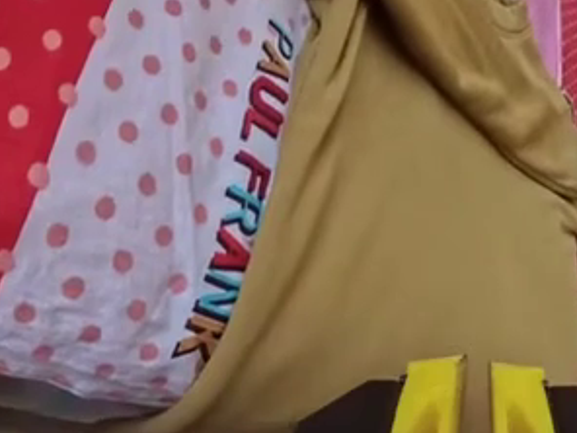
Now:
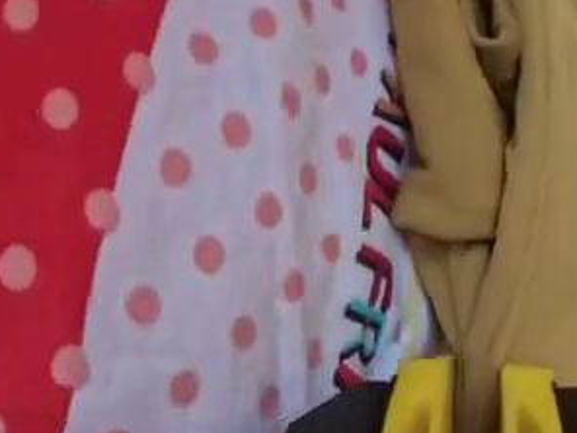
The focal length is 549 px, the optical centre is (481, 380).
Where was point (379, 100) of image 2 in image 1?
[260, 60]
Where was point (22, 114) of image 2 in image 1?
[33, 38]
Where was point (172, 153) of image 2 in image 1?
[111, 71]
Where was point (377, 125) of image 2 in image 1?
[259, 76]
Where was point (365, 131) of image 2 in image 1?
[248, 79]
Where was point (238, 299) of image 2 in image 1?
[146, 162]
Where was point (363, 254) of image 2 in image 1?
[241, 157]
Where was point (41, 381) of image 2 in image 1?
[21, 181]
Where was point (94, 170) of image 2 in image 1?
[67, 72]
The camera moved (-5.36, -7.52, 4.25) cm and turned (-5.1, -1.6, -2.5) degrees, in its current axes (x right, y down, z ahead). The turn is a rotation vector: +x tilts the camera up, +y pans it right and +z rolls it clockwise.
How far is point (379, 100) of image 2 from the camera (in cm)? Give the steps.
Match in image 1: (260, 60)
Lens distortion: too large to triangulate
Depth by eye ≈ 14.9 cm
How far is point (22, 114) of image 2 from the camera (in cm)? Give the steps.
Match in image 1: (33, 38)
Lens distortion: too large to triangulate
Depth by eye ≈ 6.4 cm
